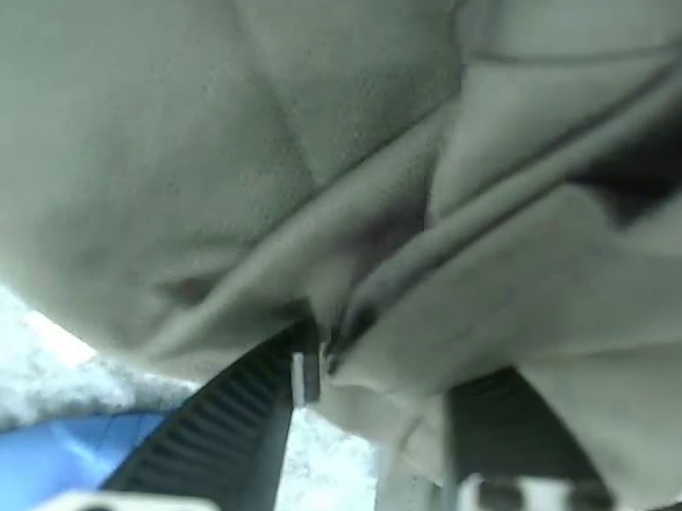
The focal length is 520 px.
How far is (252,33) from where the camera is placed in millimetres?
80

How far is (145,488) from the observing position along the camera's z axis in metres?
0.080

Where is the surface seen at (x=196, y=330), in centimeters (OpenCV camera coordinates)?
(-2.9, 1.5, 10.8)

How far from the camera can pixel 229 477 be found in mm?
83

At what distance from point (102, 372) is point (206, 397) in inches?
1.55

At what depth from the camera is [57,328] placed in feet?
0.382

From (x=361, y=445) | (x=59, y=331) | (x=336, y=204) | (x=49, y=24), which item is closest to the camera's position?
(x=49, y=24)

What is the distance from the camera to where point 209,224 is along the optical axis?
0.324ft

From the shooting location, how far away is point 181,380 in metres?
0.118

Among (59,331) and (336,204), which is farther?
(59,331)

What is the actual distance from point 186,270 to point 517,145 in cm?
6.6

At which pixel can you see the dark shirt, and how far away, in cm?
(327, 145), 9.2 cm

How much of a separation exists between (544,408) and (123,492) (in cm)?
7.1

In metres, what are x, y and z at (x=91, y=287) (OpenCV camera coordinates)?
(-0.048, 0.006, 0.102)

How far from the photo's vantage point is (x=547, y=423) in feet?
0.299

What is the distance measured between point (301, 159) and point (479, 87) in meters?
0.032

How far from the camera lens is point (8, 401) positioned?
0.416 feet

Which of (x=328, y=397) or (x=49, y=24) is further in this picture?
(x=328, y=397)
